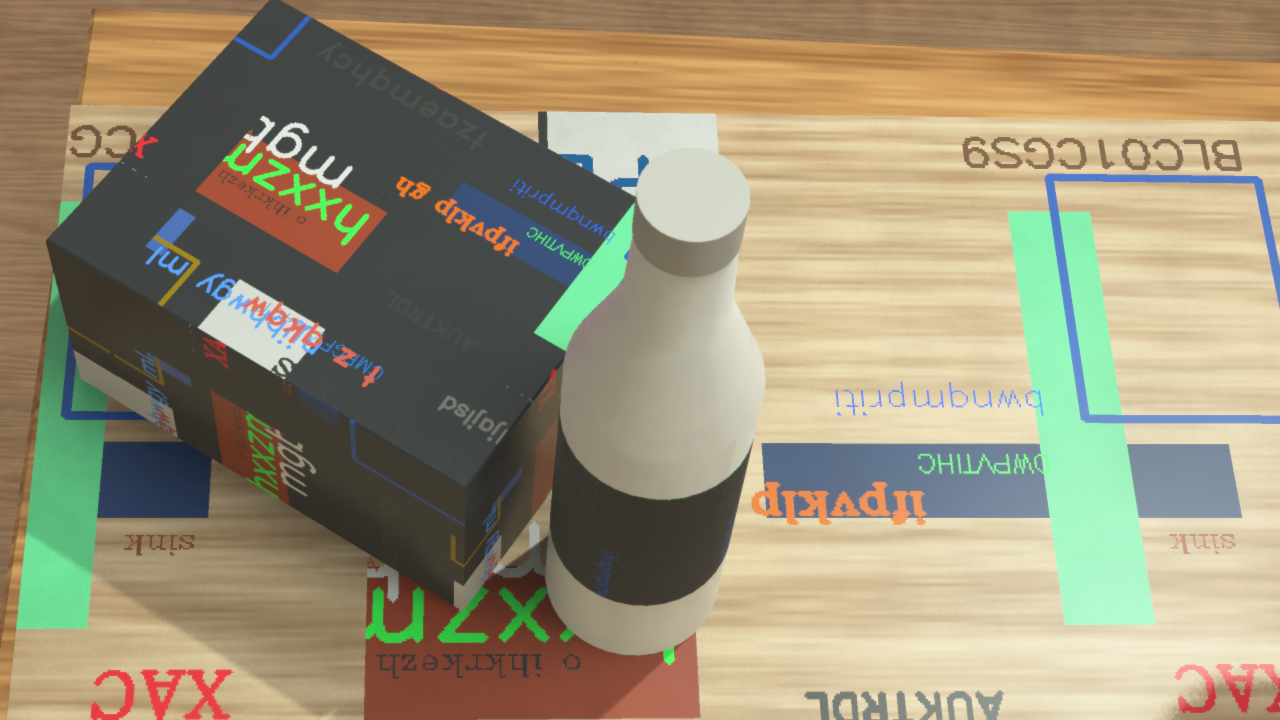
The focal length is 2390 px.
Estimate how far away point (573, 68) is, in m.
0.933
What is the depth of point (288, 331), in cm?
75.8
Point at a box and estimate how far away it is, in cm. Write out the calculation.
Position in the image: (346, 294)
Endpoints: (233, 471), (460, 100)
Span in the image = √((460 - 233)² + (471 - 100)²) = 435 px
True span ≈ 15.0 cm
Distance = focal length · true span / span in the image = 2390 · 15.0 / 435 = 82.4 cm
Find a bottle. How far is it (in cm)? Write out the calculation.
Position in the image: (657, 419)
Endpoints: (562, 379), (756, 423)
Span in the image = √((756 - 562)² + (423 - 379)²) = 199 px
True span ≈ 5.8 cm
Distance = focal length · true span / span in the image = 2390 · 5.8 / 199 = 69.7 cm
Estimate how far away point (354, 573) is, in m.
0.816
